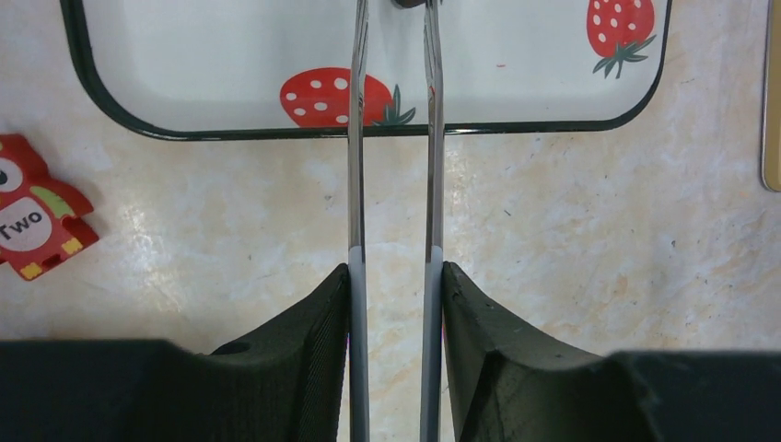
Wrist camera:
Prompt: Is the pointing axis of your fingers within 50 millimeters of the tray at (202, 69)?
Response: No.

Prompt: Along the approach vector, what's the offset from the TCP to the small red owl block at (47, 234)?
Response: 50 millimeters.

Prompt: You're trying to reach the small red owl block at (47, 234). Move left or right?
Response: Left.

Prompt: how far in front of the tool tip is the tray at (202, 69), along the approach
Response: 128 millimeters.

